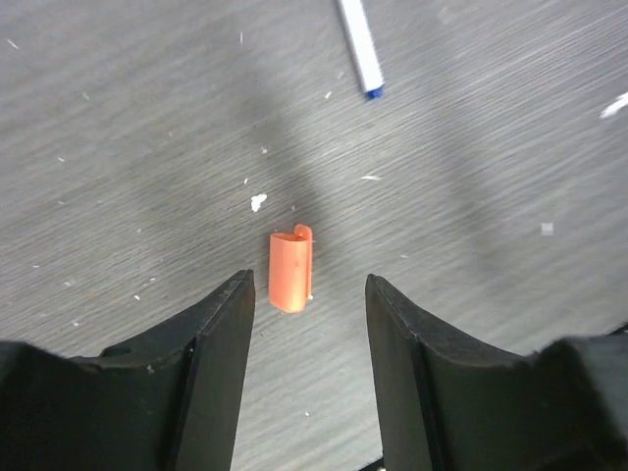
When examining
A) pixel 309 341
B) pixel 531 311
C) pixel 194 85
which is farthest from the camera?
pixel 531 311

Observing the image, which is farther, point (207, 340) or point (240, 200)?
point (240, 200)

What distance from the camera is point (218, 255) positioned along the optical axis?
8.24 inches

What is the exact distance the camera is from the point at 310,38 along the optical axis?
0.20 metres

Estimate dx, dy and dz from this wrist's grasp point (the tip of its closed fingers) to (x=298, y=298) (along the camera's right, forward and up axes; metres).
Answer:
(-0.006, 0.053, -0.015)

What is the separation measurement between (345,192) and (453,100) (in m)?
0.08

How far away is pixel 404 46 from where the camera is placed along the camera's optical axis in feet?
0.68

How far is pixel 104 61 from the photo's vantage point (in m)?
0.18

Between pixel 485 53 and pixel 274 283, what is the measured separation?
17.4cm

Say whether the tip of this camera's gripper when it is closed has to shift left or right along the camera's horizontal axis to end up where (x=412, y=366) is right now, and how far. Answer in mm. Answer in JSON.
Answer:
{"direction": "right", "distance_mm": 23}

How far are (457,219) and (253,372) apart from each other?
15.3 cm

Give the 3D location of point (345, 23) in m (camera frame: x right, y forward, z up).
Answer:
(0.016, 0.194, 0.109)

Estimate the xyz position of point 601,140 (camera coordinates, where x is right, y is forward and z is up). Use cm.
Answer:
(18.1, 24.0, 6.1)

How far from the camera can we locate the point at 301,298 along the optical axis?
20.3 cm

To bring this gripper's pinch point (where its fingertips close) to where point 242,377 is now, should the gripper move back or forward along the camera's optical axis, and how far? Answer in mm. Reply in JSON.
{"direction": "back", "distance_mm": 25}

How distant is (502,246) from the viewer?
0.24 meters

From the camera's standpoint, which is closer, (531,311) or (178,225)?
(178,225)

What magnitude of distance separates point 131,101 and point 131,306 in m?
0.11

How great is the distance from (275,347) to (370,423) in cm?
8.6

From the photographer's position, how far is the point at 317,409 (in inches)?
9.48

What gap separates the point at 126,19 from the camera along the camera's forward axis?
0.18 metres

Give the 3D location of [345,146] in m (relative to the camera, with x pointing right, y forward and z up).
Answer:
(0.017, 0.210, 0.049)

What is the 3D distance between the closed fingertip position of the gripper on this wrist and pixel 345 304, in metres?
0.09

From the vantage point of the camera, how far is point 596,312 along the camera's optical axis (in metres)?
0.27

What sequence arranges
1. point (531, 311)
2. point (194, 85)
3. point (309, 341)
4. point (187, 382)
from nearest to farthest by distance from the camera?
point (187, 382) → point (194, 85) → point (309, 341) → point (531, 311)

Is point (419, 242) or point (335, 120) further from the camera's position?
point (419, 242)

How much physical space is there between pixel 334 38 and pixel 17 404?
0.673 feet
